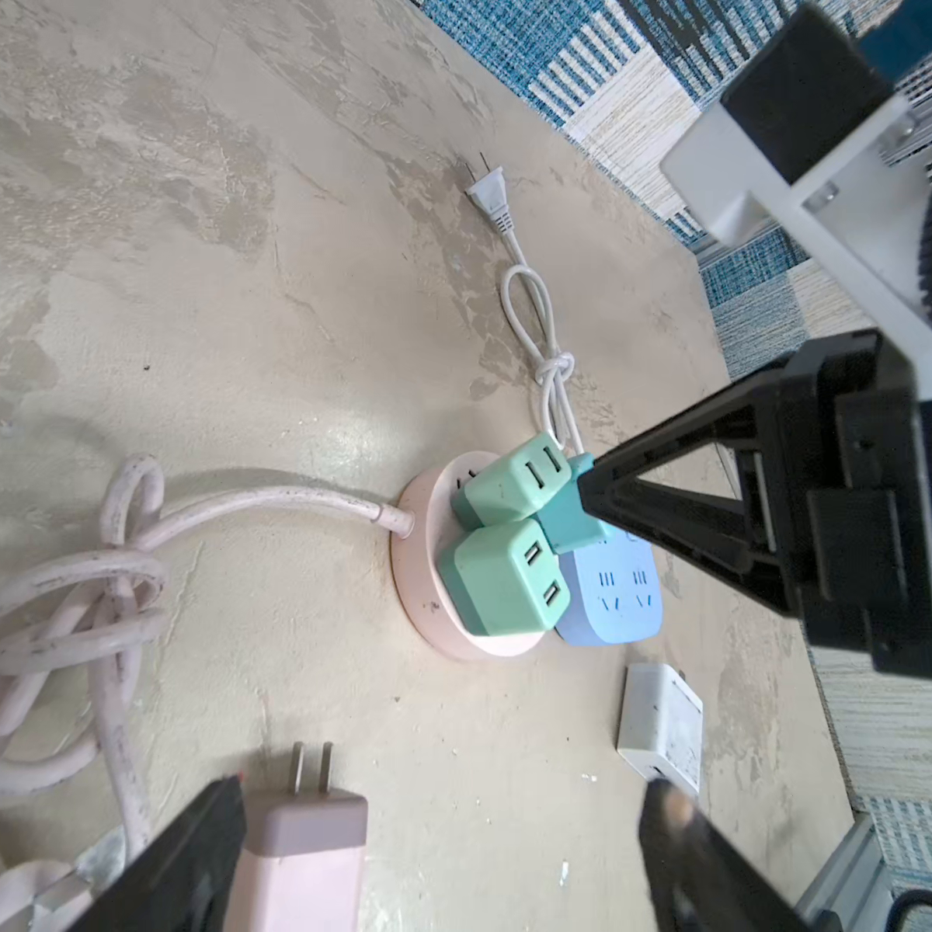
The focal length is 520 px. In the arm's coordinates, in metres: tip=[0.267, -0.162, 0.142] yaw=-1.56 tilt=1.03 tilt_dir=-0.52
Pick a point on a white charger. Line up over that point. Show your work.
White charger: at (660, 719)
Spot straight below the gripper: (198, 711)
Offset right in the image ≈ 0.272 m
Offset up in the image ≈ -0.016 m
Image right, in the arm's axes = (cos(yaw), sin(yaw)) = (cos(-1.56), sin(-1.56)) = (0.011, -1.000)
Image up, in the arm's axes = (-sin(yaw), cos(yaw)) = (1.000, 0.011)
Move = offset right * image right + offset up * image up = 0.272 * (0.011, -1.000) + (-0.016) * (1.000, 0.011) = (-0.013, -0.272) m
Goal = tip + move = (0.267, -0.162) + (-0.013, -0.272) = (0.254, -0.434) m
Length of the move = sqrt((-0.013)^2 + (-0.272)^2) = 0.272 m
Lined up before moving (within 0.02 m)? 0.272 >= 0.02, so no
